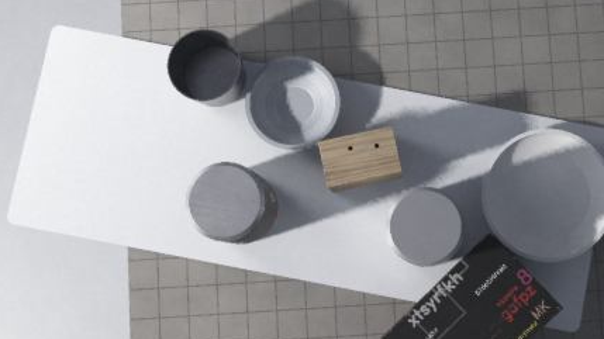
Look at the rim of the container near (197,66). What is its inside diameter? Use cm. 7 cm
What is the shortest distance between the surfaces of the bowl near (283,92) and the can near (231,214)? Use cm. 3 cm
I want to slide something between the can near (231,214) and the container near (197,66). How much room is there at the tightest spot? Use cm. 7 cm
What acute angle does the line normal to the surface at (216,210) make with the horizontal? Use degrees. 90 degrees
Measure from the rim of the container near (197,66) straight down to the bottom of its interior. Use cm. 6 cm
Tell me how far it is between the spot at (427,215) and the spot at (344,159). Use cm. 10 cm
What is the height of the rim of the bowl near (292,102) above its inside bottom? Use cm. 2 cm
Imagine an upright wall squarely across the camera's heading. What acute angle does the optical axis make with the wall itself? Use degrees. 8 degrees
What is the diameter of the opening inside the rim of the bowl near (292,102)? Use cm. 9 cm
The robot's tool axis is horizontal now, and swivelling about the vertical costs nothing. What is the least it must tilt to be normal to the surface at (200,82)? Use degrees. 90 degrees
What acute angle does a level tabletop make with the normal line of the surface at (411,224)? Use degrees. 90 degrees
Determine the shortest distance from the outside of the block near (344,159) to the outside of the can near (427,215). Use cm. 2 cm
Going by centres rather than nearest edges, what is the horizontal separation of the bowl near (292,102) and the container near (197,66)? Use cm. 9 cm
